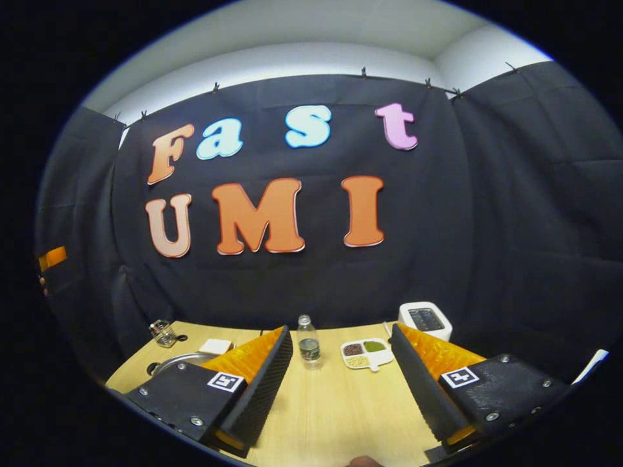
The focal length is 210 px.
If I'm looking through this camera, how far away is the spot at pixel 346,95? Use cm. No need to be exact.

73 cm

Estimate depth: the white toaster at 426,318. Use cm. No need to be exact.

46 cm

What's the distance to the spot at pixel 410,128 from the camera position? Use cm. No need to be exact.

75 cm

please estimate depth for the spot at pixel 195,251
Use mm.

780 mm

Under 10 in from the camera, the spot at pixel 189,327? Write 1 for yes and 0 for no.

0

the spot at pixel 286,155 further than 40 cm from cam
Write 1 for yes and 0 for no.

1

